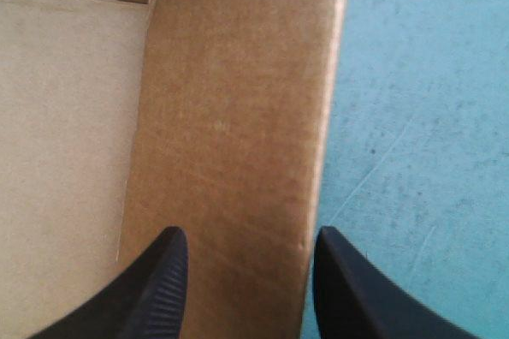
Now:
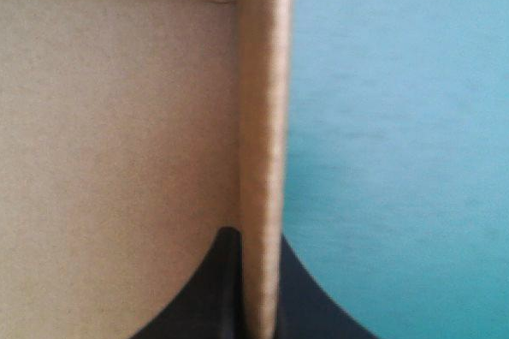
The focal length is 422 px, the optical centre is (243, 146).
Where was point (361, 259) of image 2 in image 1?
out of view
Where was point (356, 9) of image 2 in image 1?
out of view
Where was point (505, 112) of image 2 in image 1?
out of view
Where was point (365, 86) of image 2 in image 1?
out of view
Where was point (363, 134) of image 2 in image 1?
out of view
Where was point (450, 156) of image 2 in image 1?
out of view
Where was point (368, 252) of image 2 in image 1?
out of view
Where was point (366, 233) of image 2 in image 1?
out of view
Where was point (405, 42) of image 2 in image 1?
out of view
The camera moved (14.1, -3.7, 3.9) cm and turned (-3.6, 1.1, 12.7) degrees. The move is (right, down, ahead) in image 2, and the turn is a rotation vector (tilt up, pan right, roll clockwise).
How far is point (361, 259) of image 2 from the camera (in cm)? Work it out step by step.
Same point in image 1: out of view, so can't triangulate
Estimated depth: about 18.3 cm
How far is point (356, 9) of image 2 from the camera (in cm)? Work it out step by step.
Same point in image 1: out of view, so can't triangulate
Estimated depth: about 16.8 cm
